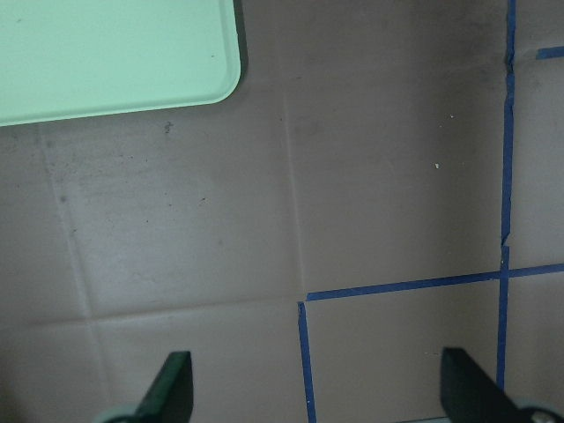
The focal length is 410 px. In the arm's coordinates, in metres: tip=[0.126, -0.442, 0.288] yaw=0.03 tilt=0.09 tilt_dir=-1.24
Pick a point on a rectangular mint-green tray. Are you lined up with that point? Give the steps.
Rectangular mint-green tray: at (79, 57)
Spot straight below the gripper: (289, 216)
Offset right in the image ≈ -0.200 m
Offset up in the image ≈ 0.165 m
Image right, in the arm's axes = (cos(yaw), sin(yaw)) = (cos(0.03), sin(0.03)) = (1.000, 0.030)
Image up, in the arm's axes = (-sin(yaw), cos(yaw)) = (-0.030, 1.000)
Move = offset right · image right + offset up · image up = -0.200 · (1.000, 0.030) + 0.165 · (-0.030, 1.000) = (-0.205, 0.159) m
New position = tip + move = (0.126, -0.442) + (-0.205, 0.159) = (-0.079, -0.283) m
Distance to move = √((-0.205)² + 0.159²) = 0.259 m
Lined up (within 0.02 m)? 0.259 ≥ 0.02, so no
